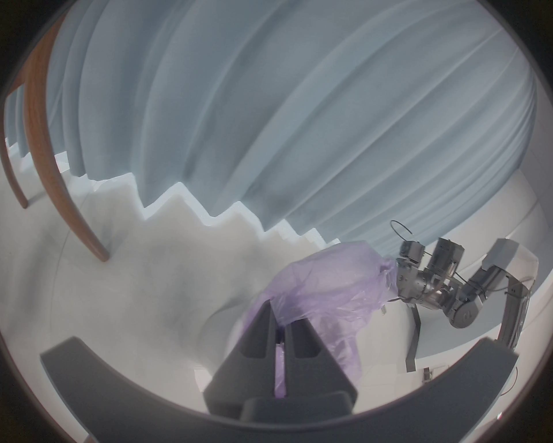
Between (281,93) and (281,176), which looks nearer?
(281,93)

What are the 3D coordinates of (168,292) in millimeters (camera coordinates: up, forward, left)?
(-159, 274, 246)

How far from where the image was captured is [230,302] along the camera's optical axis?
35.6 centimetres

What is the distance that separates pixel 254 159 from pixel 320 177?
16.9cm

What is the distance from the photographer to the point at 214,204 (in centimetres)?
39.4

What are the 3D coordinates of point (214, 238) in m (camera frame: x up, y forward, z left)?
(-0.049, 0.422, 0.184)

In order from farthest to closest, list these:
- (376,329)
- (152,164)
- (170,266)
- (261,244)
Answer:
1. (376,329)
2. (261,244)
3. (170,266)
4. (152,164)

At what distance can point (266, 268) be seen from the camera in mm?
492

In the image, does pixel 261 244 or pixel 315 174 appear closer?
pixel 315 174

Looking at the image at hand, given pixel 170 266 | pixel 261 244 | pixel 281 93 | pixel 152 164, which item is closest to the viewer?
pixel 281 93

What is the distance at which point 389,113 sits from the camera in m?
0.23

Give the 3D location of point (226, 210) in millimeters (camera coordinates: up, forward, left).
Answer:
(39, 500, 171)

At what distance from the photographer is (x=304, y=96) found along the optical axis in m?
0.21

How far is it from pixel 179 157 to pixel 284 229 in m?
0.46

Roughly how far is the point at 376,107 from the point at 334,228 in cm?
54.3

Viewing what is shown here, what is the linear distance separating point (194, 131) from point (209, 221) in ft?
0.85

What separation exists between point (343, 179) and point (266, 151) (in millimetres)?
269

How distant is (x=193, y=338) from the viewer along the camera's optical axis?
0.25 metres

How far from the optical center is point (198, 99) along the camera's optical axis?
21.6 cm

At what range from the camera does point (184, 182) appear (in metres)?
0.41

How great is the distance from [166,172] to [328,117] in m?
0.40

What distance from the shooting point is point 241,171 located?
12.37 inches

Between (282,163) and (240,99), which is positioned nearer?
(240,99)
